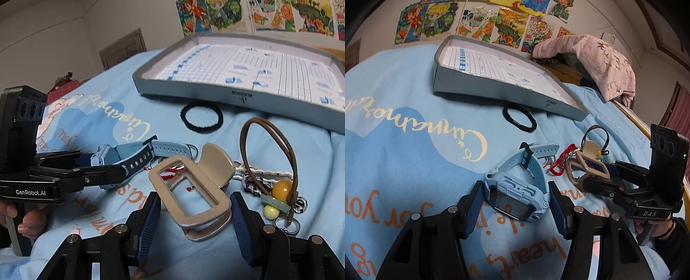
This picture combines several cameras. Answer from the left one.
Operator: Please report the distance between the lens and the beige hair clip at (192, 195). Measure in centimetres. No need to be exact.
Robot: 12 cm.
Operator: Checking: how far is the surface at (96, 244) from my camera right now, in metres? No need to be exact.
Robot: 0.07 m.
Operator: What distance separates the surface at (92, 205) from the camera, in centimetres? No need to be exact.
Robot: 15 cm.
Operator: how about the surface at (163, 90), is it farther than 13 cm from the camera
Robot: Yes.
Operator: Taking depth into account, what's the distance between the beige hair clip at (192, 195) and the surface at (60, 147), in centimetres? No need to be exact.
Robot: 23 cm.
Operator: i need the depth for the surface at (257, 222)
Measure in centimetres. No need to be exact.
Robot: 7 cm.
